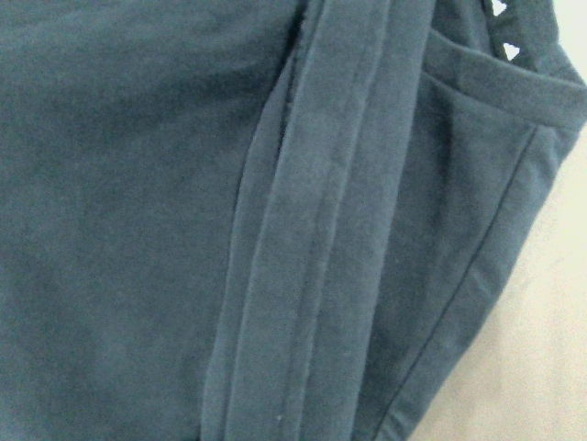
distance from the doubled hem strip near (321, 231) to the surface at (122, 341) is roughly 3 in
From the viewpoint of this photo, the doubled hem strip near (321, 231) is 5 in away.
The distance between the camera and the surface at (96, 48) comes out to 5 in.
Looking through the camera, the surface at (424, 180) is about 6 in away.
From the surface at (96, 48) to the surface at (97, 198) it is 2 in.
